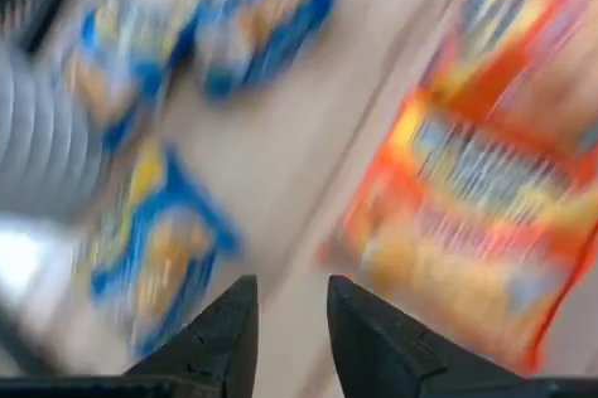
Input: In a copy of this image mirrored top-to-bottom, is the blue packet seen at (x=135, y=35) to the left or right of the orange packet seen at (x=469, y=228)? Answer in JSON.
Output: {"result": "left"}
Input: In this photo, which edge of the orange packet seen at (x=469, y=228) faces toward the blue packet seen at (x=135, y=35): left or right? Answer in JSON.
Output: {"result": "left"}
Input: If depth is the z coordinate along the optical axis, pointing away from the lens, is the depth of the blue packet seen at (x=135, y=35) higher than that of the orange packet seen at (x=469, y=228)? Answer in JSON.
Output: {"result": "yes"}
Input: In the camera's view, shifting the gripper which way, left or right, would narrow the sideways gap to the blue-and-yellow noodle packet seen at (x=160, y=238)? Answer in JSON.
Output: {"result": "left"}
